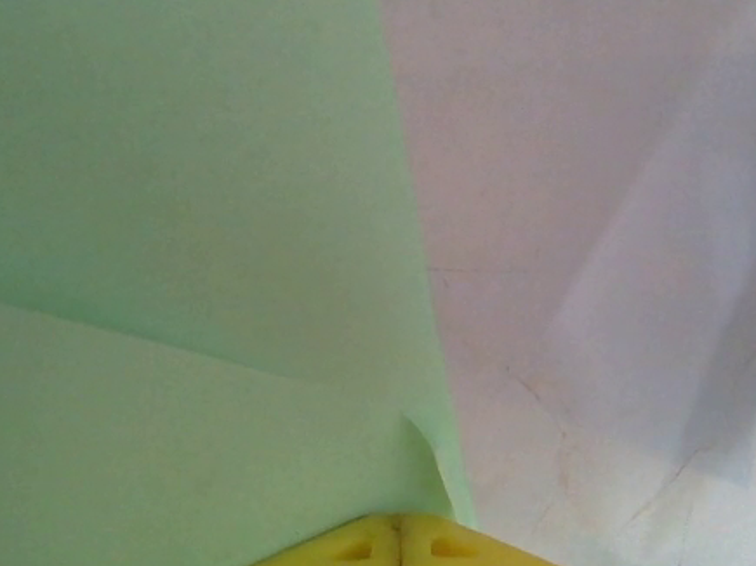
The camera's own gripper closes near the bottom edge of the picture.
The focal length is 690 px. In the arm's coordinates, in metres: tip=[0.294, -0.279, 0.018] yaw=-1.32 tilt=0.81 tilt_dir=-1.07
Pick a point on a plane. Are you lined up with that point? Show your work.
Plane: at (148, 228)
Spot straight below the gripper: (390, 543)
Gap right in the picture ≈ -0.030 m
Gap up in the picture ≈ 0.049 m
Picture right, in the arm's axes = (cos(yaw), sin(yaw)) = (cos(-1.32), sin(-1.32)) = (0.248, -0.969)
Picture up, in the arm's axes = (-sin(yaw), cos(yaw)) = (0.969, 0.248)
Move = gap right × picture right + gap up × picture up = -0.030 × (0.248, -0.969) + 0.049 × (0.969, 0.248) = (0.040, 0.041) m
Goal = tip + move = (0.294, -0.279) + (0.040, 0.041) = (0.334, -0.238) m
Length of the move = √(0.040² + 0.041²) = 0.057 m
Lined up (within 0.02 m)? 0.057 ≥ 0.02, so no
